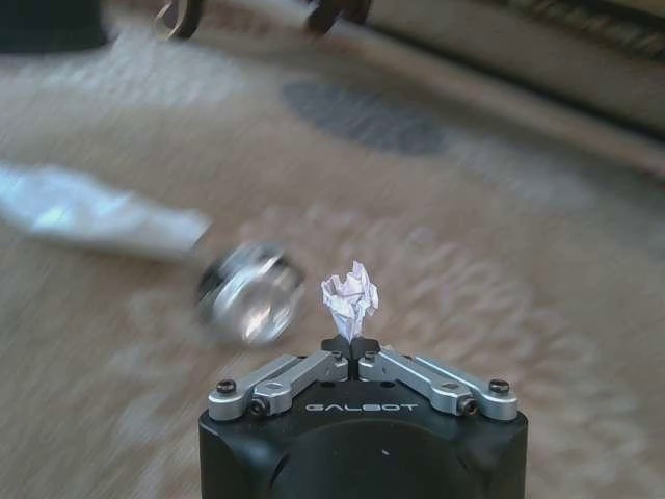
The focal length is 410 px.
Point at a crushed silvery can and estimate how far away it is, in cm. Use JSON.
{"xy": [250, 291], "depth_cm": 30.3}
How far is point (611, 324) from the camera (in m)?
0.472
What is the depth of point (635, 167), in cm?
112.1
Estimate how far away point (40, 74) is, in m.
0.604
